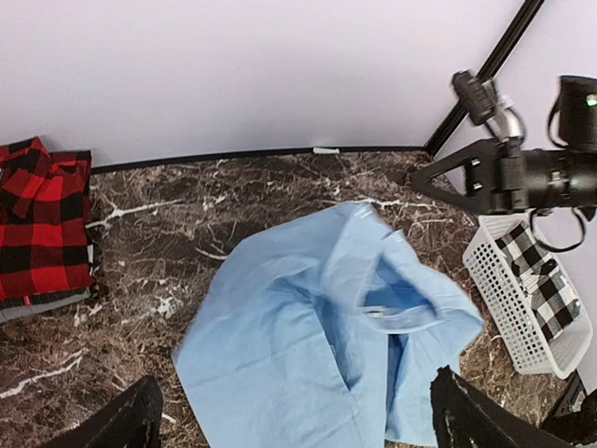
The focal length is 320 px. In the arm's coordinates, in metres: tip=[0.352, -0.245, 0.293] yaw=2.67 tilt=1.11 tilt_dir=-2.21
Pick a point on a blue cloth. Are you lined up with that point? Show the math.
Blue cloth: pixel (322, 333)
Going straight down, the gripper lands at: (217, 422)
Offset right in the image ≈ 0.112 m
Offset up in the image ≈ 0.110 m
Image right, in the arm's axes = (cos(yaw), sin(yaw)) = (cos(2.67), sin(2.67)) = (-0.891, 0.454)
Image up, in the arm's axes = (-sin(yaw), cos(yaw)) = (-0.454, -0.891)
Move = offset right · image right + offset up · image up = 0.112 · (-0.891, 0.454) + 0.110 · (-0.454, -0.891) = (-0.150, -0.047) m
Target = tip + move = (0.352, -0.245) + (-0.150, -0.047) = (0.202, -0.292) m
Distance to move = √((-0.150)² + (-0.047)²) = 0.157 m
Lined up (within 0.02 m)? 0.157 ≥ 0.02, so no
